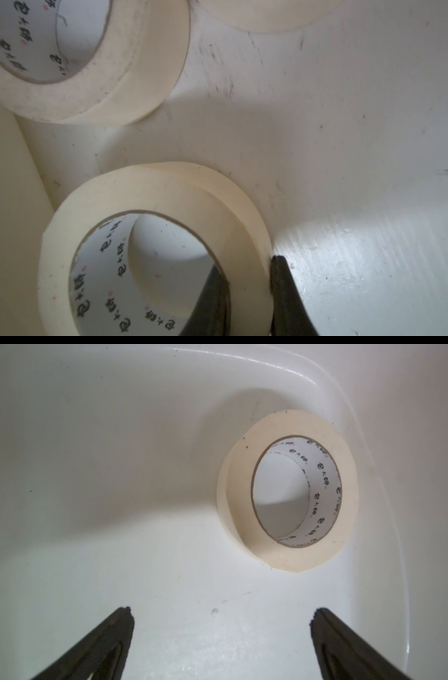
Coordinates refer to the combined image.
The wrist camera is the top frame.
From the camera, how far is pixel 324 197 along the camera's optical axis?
10.5cm

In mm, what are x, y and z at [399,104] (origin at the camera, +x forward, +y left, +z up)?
(90, -94, 32)

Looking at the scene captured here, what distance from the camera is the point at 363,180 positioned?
9.9cm

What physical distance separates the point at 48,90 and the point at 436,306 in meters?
0.23

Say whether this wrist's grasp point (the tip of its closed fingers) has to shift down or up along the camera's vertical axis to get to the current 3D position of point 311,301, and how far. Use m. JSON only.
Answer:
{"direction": "down", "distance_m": 0.029}

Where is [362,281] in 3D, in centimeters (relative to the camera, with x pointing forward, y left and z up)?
(10.5, -8.3, -6.4)

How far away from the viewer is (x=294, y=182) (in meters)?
0.11

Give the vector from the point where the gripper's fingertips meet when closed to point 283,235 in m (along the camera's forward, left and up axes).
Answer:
(0.019, -0.026, 0.010)

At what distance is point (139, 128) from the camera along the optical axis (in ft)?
0.42

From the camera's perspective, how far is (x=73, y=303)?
0.10 meters

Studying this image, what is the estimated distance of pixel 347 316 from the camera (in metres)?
0.11

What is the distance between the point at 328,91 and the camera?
3.86 inches

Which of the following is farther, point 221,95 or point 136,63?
point 221,95

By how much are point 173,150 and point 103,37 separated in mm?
59

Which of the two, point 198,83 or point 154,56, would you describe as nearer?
point 154,56

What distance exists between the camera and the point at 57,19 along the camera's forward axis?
0.13m

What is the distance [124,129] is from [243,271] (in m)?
0.11

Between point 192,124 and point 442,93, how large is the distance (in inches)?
5.38

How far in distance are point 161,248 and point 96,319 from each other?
0.04 metres

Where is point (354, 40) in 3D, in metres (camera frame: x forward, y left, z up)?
(0.092, -0.069, 0.063)

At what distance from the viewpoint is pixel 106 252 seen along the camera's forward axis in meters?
0.12

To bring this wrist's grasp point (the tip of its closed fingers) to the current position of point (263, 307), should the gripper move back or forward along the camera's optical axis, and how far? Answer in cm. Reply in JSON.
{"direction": "back", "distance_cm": 2.0}

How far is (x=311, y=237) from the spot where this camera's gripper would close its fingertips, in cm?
4.6

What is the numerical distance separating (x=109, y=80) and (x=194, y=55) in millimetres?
48

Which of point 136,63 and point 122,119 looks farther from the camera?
point 122,119
